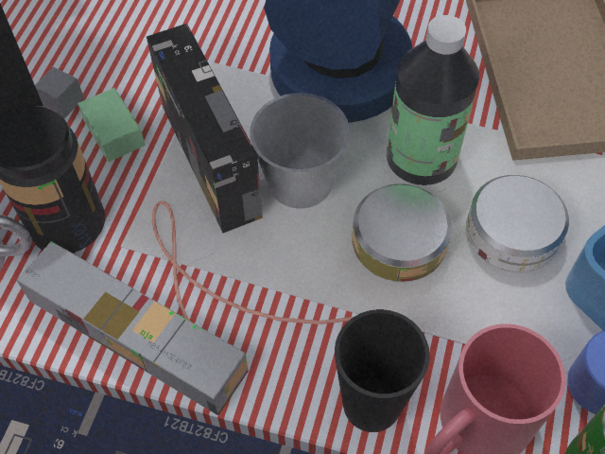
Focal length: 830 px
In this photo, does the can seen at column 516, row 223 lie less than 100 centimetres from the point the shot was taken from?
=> Yes
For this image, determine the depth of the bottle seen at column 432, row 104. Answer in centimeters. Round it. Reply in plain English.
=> I'd say 68 centimetres.
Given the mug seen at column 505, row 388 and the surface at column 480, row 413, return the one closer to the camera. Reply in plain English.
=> I'd say the surface at column 480, row 413.
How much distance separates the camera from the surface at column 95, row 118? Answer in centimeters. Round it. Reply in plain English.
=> Maybe 79 centimetres.
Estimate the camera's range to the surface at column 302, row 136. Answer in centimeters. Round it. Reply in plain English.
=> Somewhere near 77 centimetres.
